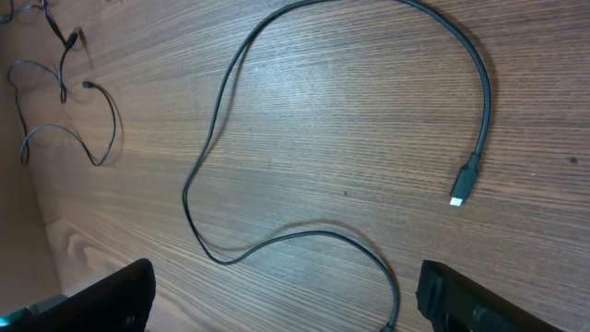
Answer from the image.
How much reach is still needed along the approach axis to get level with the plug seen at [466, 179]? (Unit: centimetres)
11.7 cm.
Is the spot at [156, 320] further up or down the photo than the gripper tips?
Down.
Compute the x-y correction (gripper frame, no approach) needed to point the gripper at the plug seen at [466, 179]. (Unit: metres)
Right 0.123 m; down 0.026 m.
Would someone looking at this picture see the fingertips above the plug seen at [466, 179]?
No.
